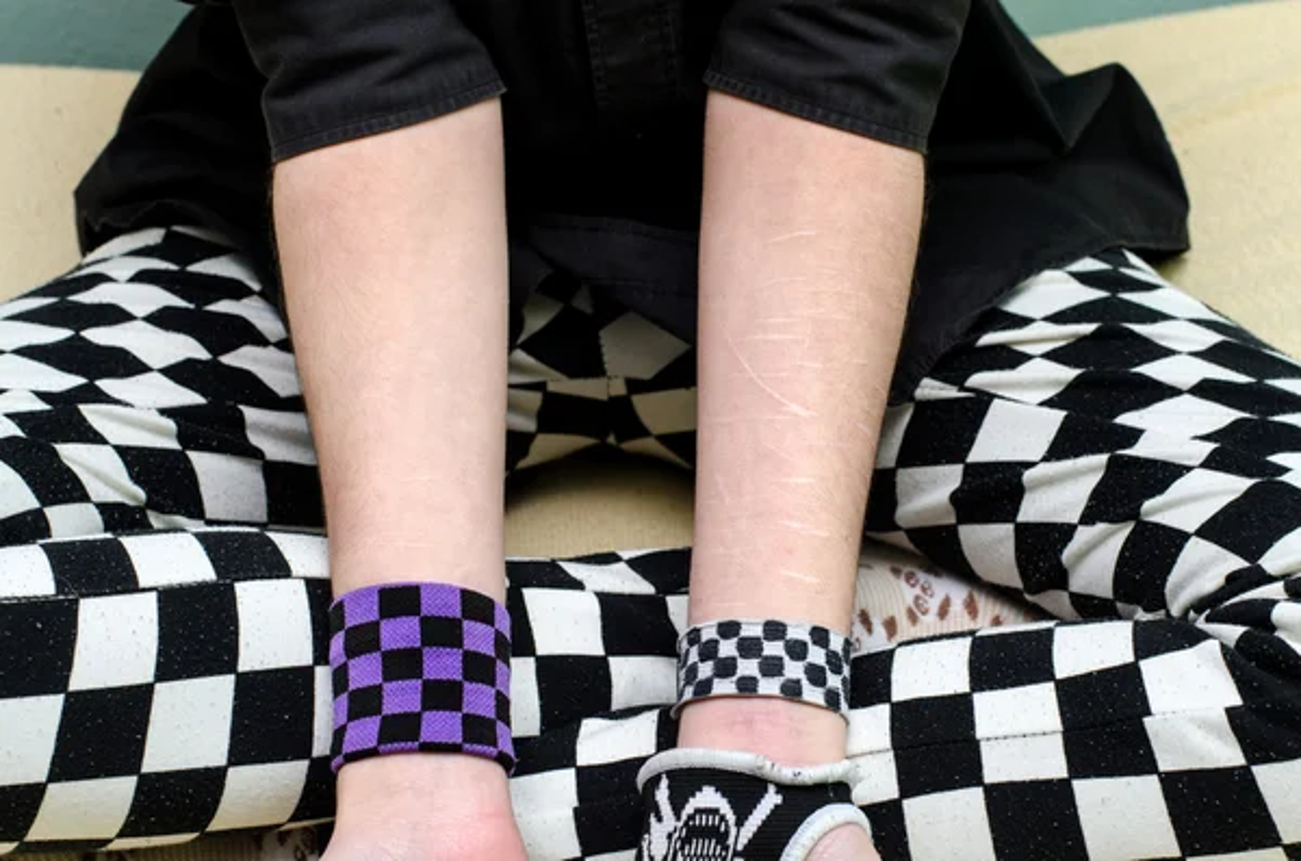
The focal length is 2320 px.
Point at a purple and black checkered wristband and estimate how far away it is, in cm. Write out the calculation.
Position in the image: (419, 673)
Edge pixels: (330, 640), (508, 705)
Apparent size = sqrt((508 - 330)**2 + (705 - 640)**2) = 189 px
Physical size ~ 6.4 cm
Distance from the camera = focal length * physical size / apparent size = 2320 * 6.4 / 189 = 78.6 cm
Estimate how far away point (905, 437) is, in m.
0.93
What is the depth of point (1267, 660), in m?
0.78
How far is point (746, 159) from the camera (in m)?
0.86
